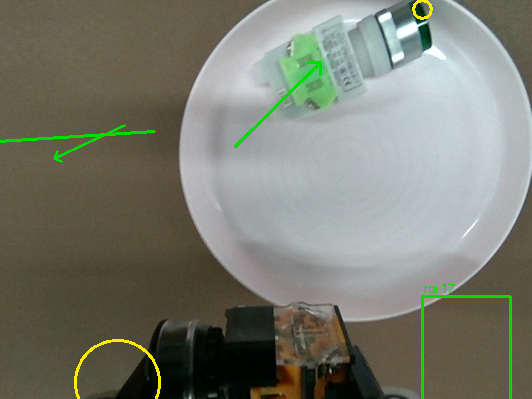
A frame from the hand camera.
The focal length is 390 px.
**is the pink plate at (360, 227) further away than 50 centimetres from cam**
no

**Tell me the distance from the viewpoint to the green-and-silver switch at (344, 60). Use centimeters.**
18.2 centimetres

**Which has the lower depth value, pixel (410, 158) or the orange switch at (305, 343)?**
the orange switch at (305, 343)

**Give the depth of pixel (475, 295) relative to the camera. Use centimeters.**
23.3 centimetres

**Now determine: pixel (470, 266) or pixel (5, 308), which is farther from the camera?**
pixel (5, 308)

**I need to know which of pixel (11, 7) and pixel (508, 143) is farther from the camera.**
pixel (11, 7)

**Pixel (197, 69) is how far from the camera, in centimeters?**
22.6 centimetres

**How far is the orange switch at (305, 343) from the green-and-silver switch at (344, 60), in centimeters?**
12.7 centimetres

